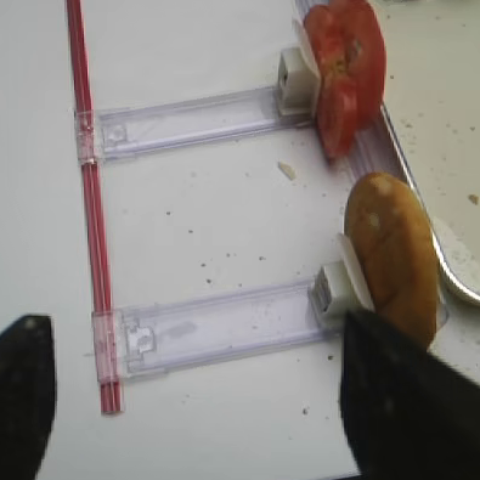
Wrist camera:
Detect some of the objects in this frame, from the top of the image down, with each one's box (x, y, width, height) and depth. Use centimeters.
red tomato slice: [304, 5, 42, 76], 34.5 cm
white plastic block: [277, 47, 43, 68], 36.0 cm
red tomato slice: [316, 74, 41, 86], 33.3 cm
clear plastic rail: [78, 86, 233, 76], 39.2 cm
round flat bread: [345, 173, 94, 176], 26.0 cm
clear plastic rail: [94, 278, 249, 105], 32.8 cm

